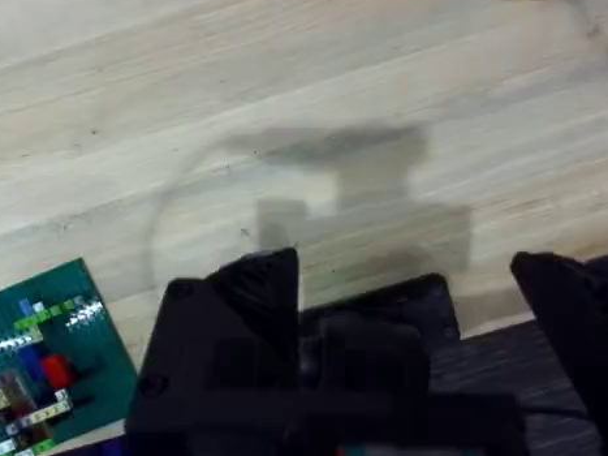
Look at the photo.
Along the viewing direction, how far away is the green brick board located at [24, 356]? It's 42.6 cm away.
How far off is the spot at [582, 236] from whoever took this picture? 44.0 cm, roughly.
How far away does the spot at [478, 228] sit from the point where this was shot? Its depth is about 43.9 cm.
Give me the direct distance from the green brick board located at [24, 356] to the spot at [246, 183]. Straight line: 25.5 cm.
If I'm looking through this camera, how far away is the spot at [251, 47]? The depth is 41.4 cm.
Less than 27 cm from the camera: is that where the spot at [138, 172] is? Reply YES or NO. NO
